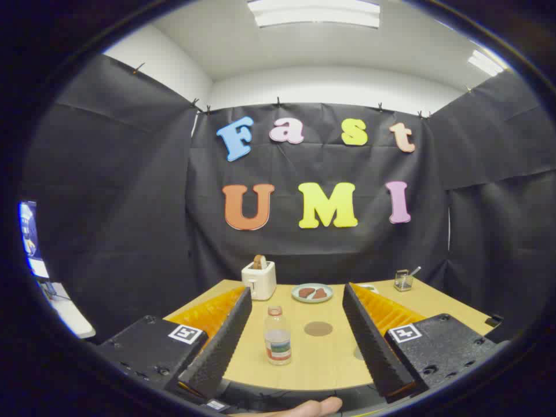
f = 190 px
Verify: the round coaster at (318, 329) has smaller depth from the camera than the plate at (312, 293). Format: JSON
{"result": true}
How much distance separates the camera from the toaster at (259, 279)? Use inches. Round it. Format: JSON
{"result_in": 30}
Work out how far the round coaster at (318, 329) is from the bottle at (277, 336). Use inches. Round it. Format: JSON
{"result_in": 10}
